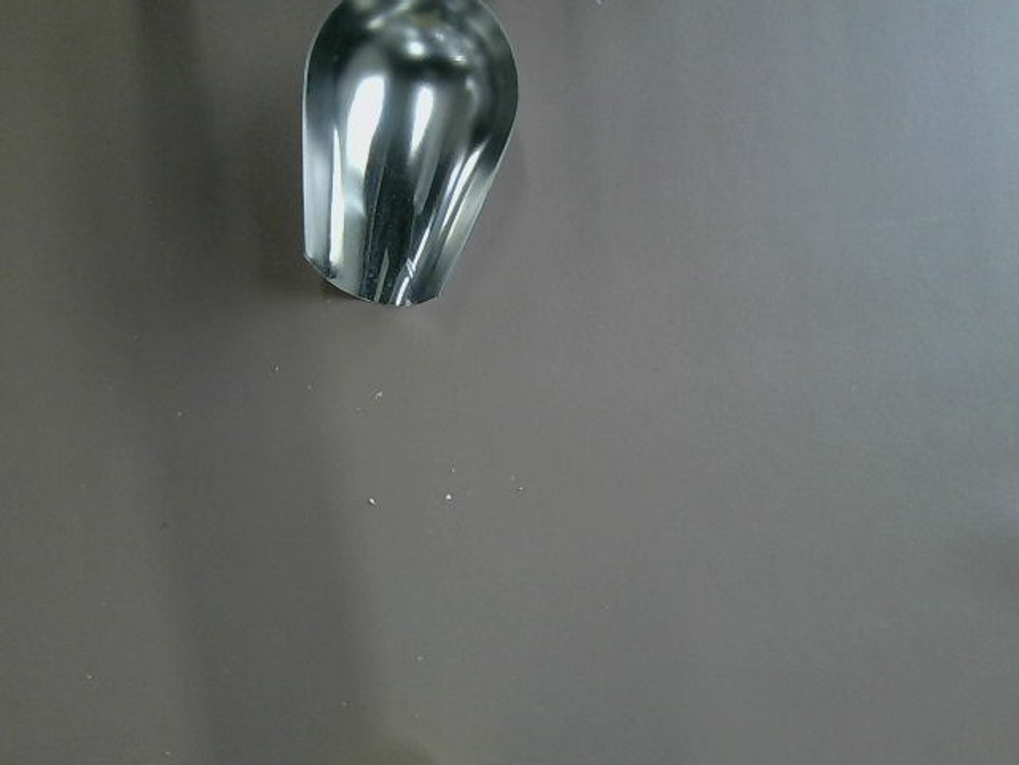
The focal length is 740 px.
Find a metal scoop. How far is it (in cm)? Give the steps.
Pixel: (411, 78)
Endpoints: (304, 153), (502, 153)
Span in pixels = 502 - 304 = 198 px
Actual span ≈ 9.1 cm
Distance from the camera = focal length * actual span / span in pixels = 740 * 9.1 / 198 = 34.0 cm
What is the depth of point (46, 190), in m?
0.36
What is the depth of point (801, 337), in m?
0.39
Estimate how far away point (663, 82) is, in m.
0.38
